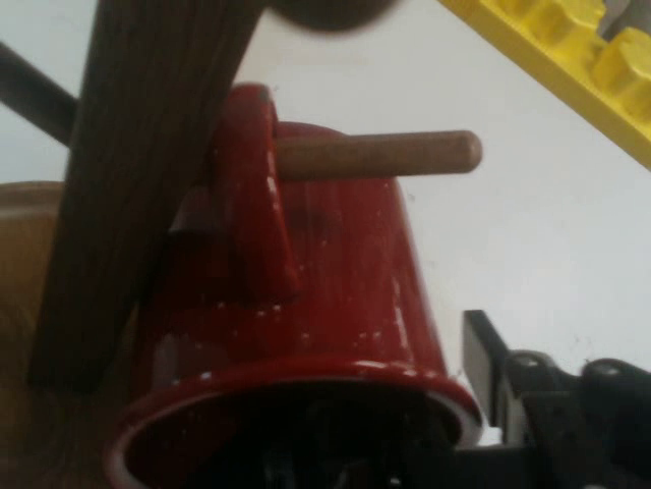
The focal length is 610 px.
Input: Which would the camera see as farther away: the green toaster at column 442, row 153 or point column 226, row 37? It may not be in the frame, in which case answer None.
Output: None
